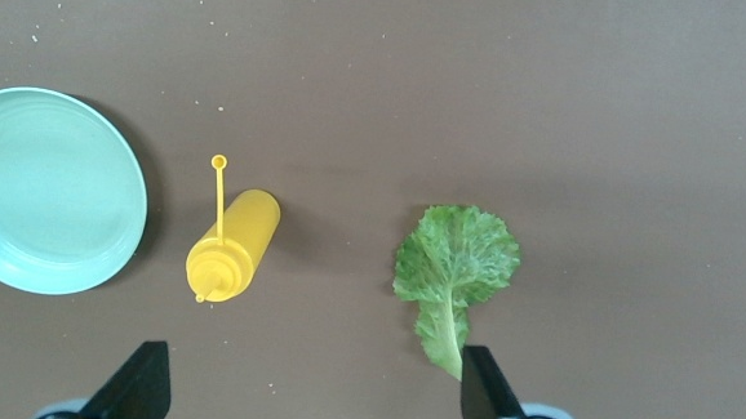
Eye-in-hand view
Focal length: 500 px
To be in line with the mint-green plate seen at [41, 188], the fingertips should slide 28.8 cm to the left.
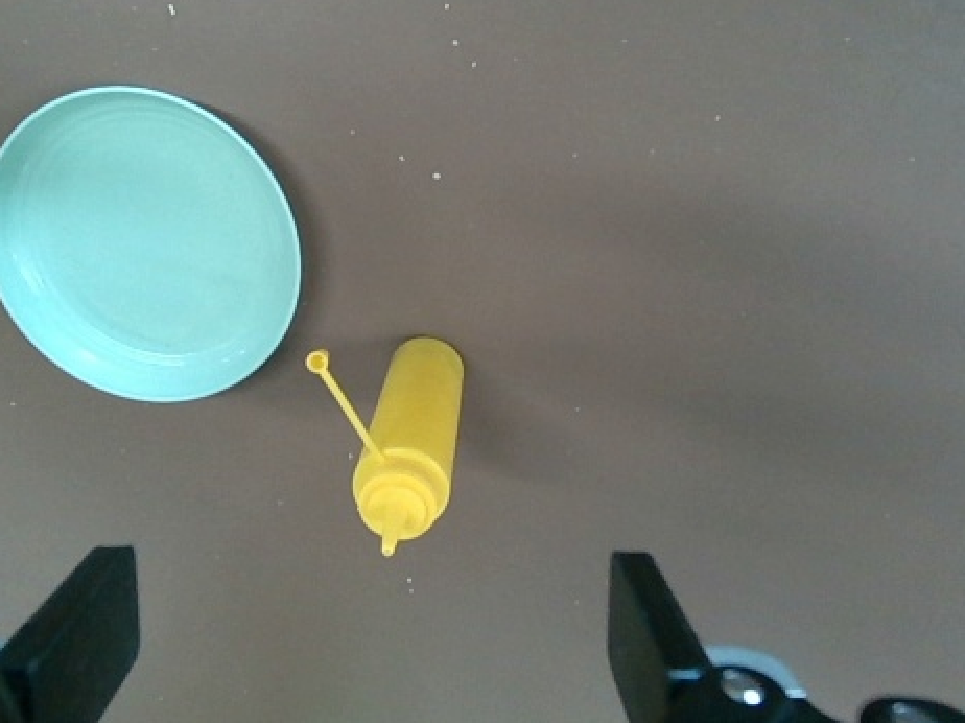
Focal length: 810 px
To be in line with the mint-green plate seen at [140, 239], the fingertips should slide 17.1 cm to the left.
